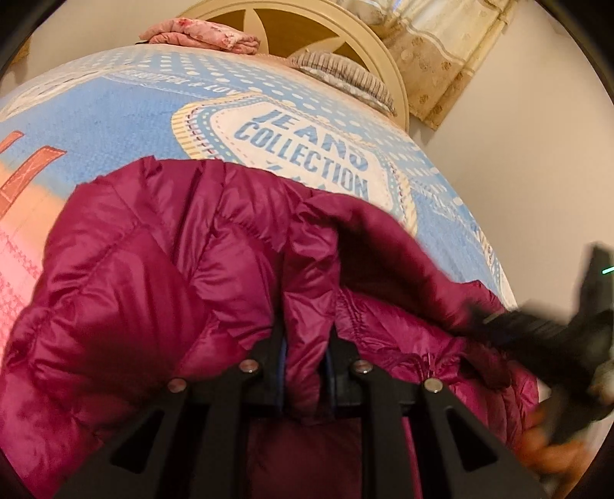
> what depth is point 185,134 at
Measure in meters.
~0.185 meters
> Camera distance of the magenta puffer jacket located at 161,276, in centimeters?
~7.7 centimeters
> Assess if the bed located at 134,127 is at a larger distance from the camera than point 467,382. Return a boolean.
true
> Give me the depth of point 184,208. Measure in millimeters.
~100 millimeters
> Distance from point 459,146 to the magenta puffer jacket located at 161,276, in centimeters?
~200.1 centimeters
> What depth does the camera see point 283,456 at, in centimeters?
~7.3 centimeters
